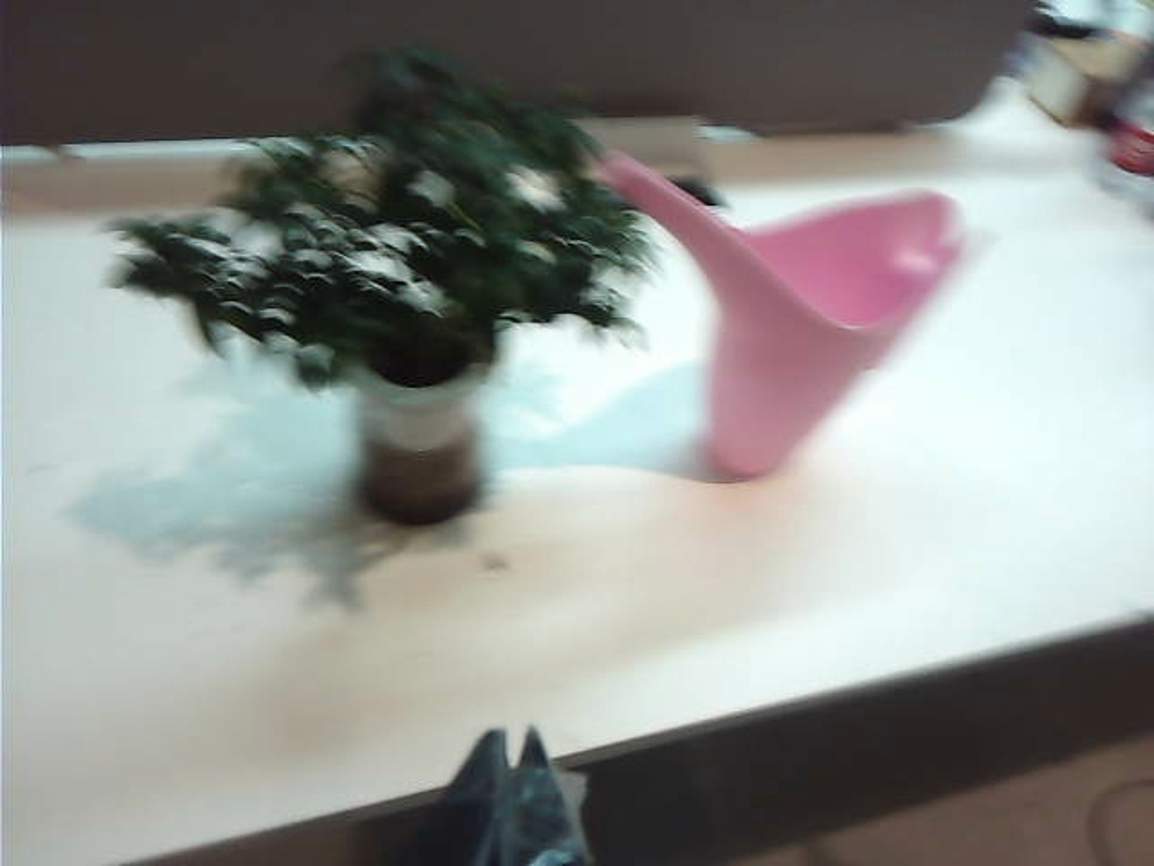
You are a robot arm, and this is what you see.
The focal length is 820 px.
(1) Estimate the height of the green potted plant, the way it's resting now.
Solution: About 31.9cm.
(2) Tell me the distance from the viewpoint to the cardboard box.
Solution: About 115.9cm.
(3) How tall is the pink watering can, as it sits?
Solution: About 25.9cm.
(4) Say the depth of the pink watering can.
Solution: About 49.7cm.
